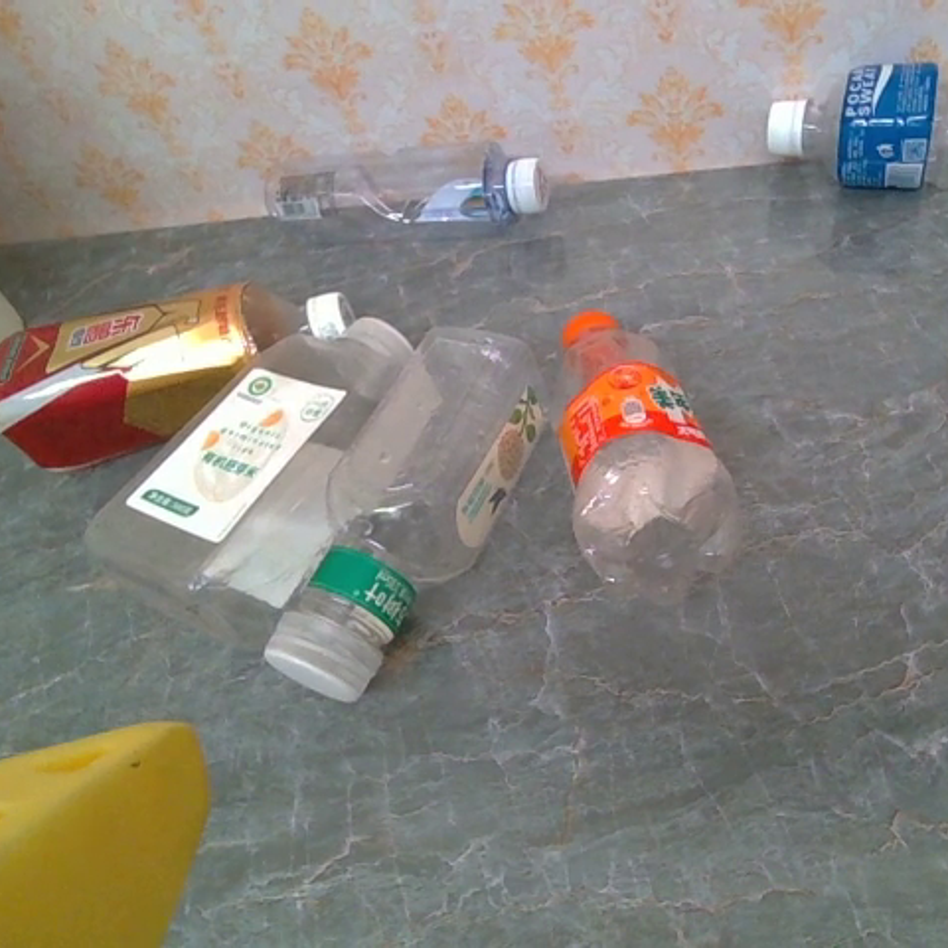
(1) If the robot exchanged the positions of the orange-label bottle at <632, 395> and the blue-labelled bottle at <905, 127>, would the blue-labelled bottle at <905, 127> appear on the right or left of the orange-label bottle at <632, 395>?
Solution: left
(2) If the orange-label bottle at <632, 395> and the blue-labelled bottle at <905, 127> swapped places, would the orange-label bottle at <632, 395> end up farther right in the picture?
Solution: yes
